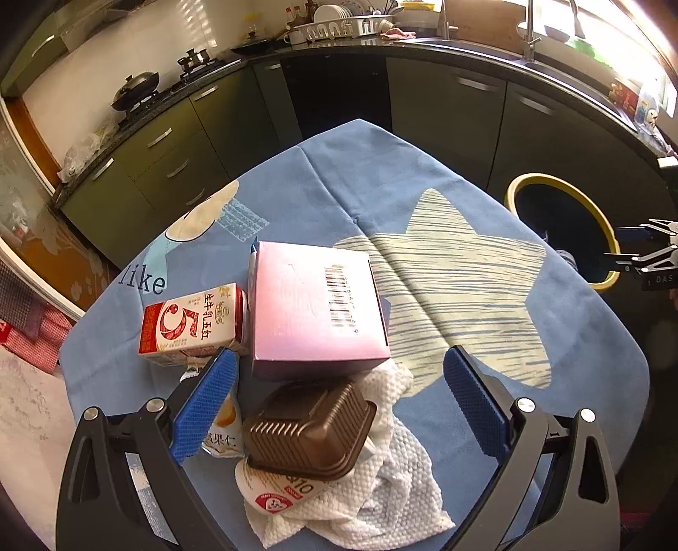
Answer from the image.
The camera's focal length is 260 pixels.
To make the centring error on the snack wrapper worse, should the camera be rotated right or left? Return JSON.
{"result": "right"}

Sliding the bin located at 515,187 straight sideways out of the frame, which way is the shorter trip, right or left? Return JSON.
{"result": "right"}

